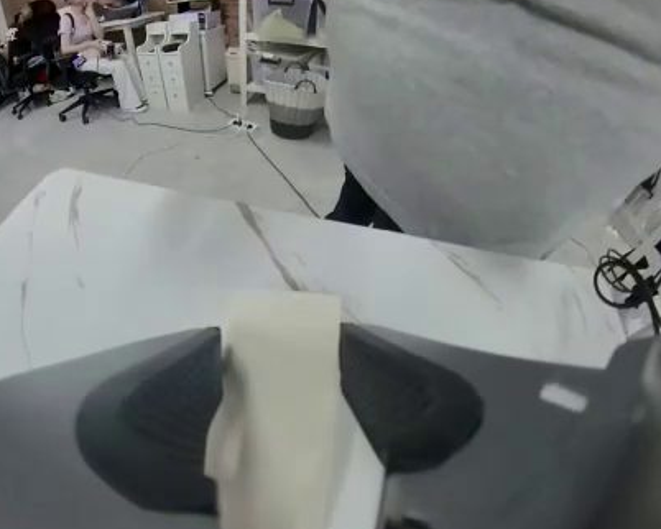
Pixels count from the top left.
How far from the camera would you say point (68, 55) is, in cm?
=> Somewhere near 73.7 cm.
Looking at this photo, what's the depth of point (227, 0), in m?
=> About 1.326 m.
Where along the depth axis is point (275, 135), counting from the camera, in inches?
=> I'd estimate 61.6 in.
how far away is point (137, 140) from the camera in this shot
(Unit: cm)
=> Looks like 127.4 cm.
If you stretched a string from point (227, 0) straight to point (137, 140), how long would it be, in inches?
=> Straight line: 65.6 in.
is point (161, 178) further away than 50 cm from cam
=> Yes.
